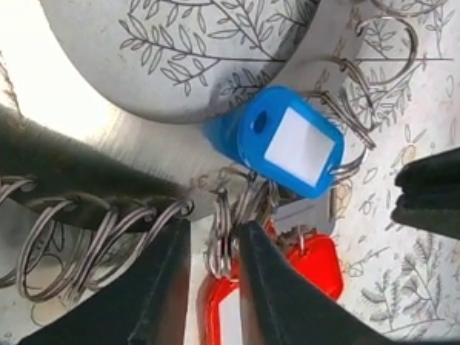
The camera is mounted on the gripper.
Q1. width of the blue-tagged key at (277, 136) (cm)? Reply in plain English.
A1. Side to side, the width of the blue-tagged key at (277, 136) is about 2.3cm.

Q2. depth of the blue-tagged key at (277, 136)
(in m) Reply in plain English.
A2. The camera is separated from the blue-tagged key at (277, 136) by 0.154m.

